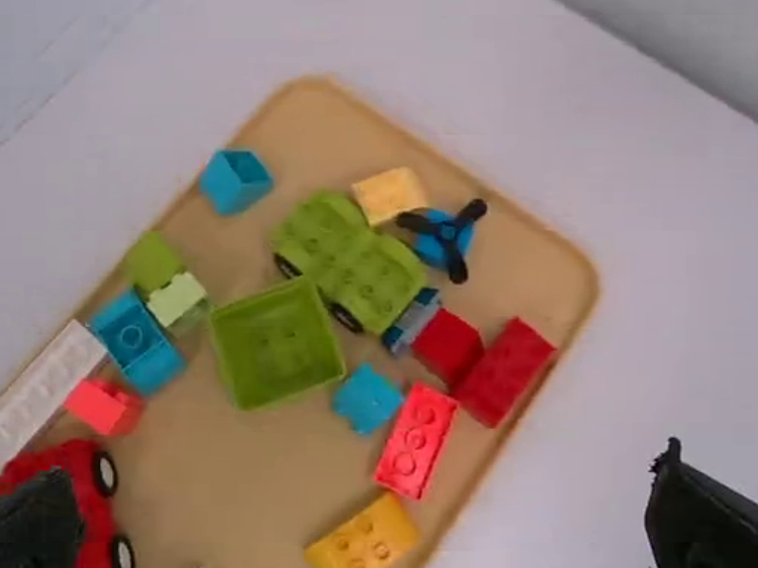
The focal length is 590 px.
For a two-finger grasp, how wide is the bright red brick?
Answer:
about 3.3 centimetres
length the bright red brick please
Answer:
about 6.4 centimetres
